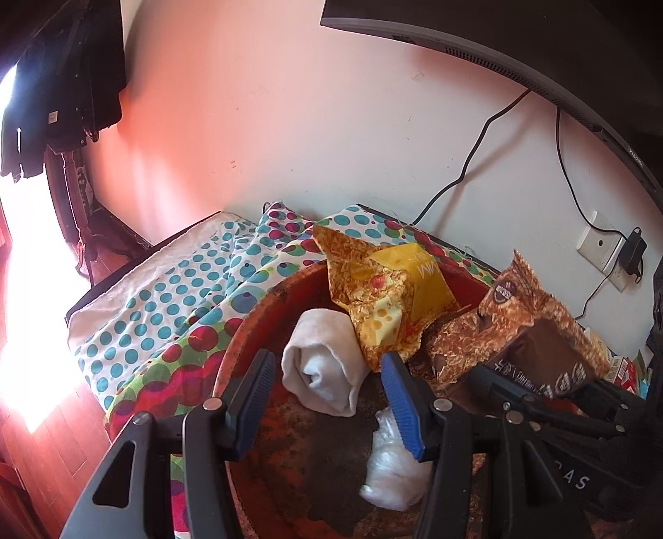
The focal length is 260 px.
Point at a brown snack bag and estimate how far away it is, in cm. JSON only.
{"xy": [392, 292], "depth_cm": 16.7}
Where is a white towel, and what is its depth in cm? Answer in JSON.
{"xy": [323, 363], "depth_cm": 13.9}
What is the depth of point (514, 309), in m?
0.133
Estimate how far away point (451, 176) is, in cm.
34.9
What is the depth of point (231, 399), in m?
0.078
